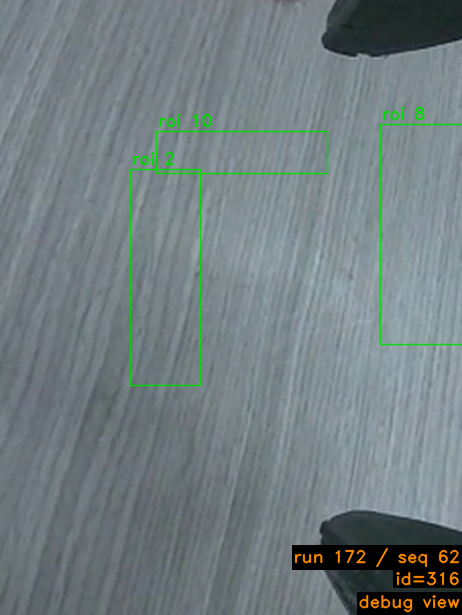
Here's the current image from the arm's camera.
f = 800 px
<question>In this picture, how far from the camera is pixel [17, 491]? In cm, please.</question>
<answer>Around 21.3 centimeters.</answer>
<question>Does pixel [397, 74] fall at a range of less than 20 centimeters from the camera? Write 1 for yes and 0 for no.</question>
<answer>0</answer>
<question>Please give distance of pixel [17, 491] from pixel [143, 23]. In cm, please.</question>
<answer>Roughly 15.8 centimeters in a straight line.</answer>
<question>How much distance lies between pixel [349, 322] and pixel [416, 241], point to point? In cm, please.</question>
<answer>3.8 centimeters or so.</answer>
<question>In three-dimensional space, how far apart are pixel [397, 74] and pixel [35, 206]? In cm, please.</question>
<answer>I'd say 13.6 centimeters.</answer>
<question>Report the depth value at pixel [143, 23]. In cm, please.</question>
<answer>Estimated at 26.9 centimeters.</answer>
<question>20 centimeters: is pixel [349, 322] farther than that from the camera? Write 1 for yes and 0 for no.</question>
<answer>1</answer>
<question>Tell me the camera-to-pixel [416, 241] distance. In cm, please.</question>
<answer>It's roughly 25.9 centimeters from the lens.</answer>
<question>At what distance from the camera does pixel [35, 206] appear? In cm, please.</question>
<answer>About 24.0 centimeters.</answer>
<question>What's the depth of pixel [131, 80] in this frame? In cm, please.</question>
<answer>About 26.0 centimeters from the camera.</answer>
